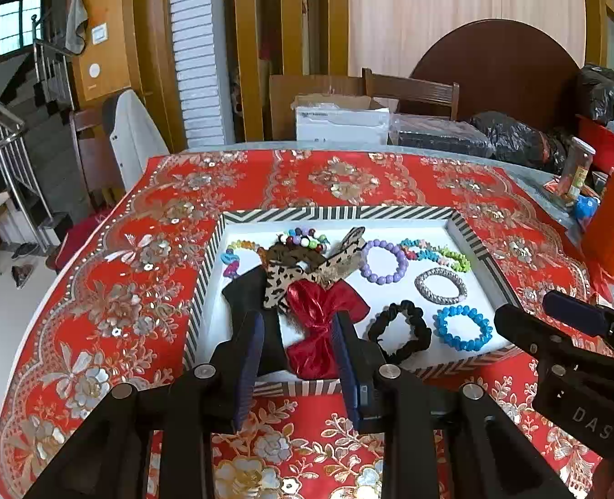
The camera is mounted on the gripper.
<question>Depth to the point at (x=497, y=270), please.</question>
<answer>27.5 cm.</answer>
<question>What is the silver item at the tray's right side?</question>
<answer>Bracelet</answer>
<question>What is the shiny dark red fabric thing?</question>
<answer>A satin bow</answer>
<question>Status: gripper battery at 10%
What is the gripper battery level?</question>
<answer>The gripper battery is at 10%.</answer>
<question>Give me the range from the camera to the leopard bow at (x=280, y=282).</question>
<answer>24.8 cm.</answer>
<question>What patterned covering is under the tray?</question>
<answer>A red floral tablecloth</answer>
